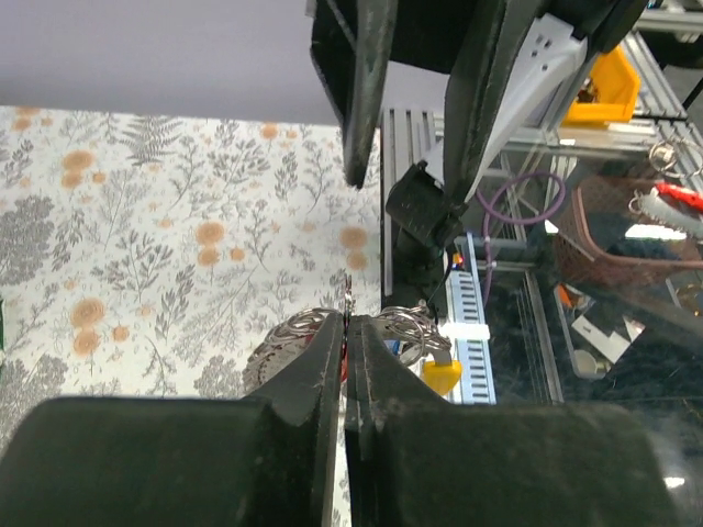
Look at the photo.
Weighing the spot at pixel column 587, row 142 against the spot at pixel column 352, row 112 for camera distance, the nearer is the spot at pixel column 352, row 112.
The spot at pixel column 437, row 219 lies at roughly 465 mm from the camera.
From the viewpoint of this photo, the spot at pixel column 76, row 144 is 681 mm away.
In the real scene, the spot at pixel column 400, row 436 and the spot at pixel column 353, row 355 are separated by 71 mm, point to point.
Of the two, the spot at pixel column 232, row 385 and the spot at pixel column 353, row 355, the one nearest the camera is the spot at pixel column 353, row 355.
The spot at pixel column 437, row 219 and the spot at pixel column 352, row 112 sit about 362 mm from each other.
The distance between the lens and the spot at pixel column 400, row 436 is 32 mm.
